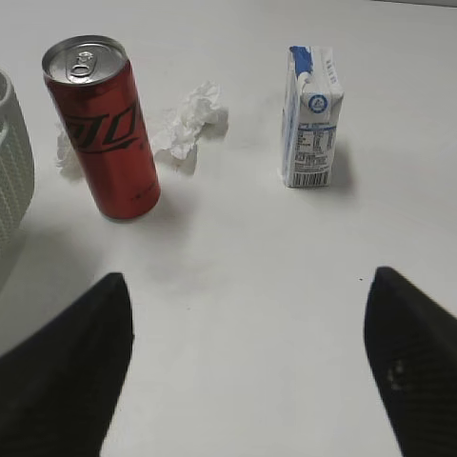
- If you covered the left half of this photo with your hand, would most of the milk carton seen at (314, 90) still be visible?
A. yes B. no
- A
- Going by the picture, should the milk carton seen at (314, 90) be shifted left or right to make it less off-centre?
A. left B. right
- A
